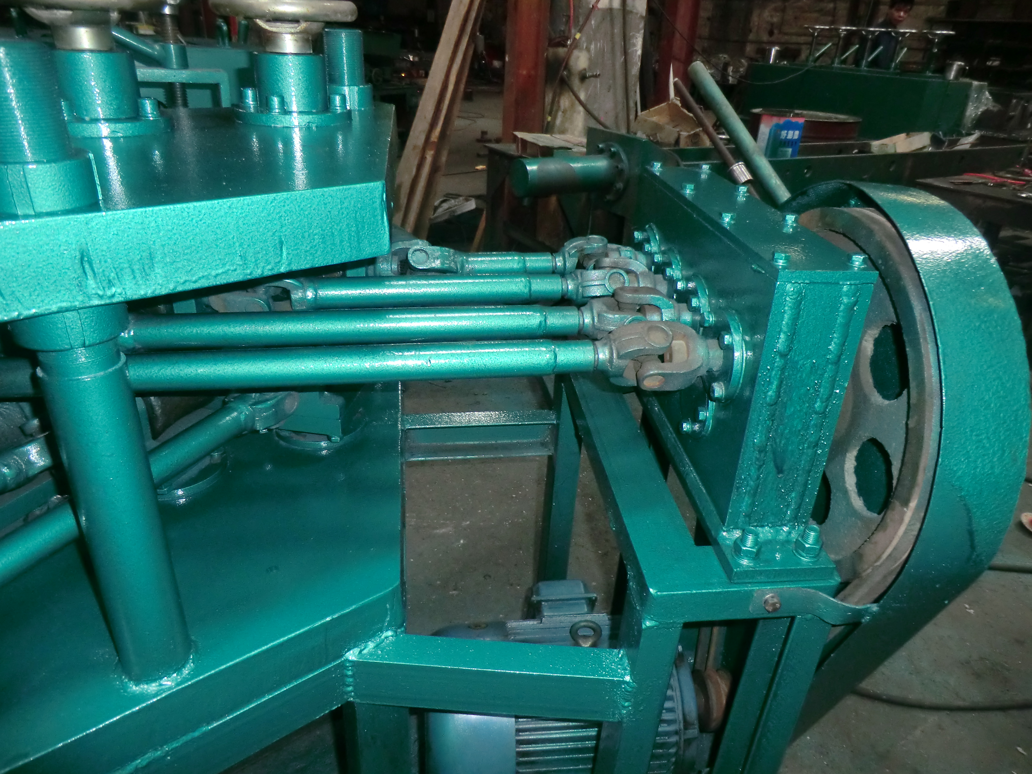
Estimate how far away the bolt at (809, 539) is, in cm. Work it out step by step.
Opposite edges: (808, 524), (808, 560)
Physical size ≈ 3.7 cm
Apparent size = 560 - 524 = 36 px
Focal length ≈ 710 px
Depth = focal length × physical size / apparent size = 710 × 3.7 / 36 = 73.0 cm
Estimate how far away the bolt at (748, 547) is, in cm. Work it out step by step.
Opposite edges: (747, 527), (747, 564)
Physical size ≈ 3.7 cm
Apparent size = 564 - 527 = 37 px
Depth = focal length × physical size / apparent size = 710 × 3.7 / 37 = 71.0 cm
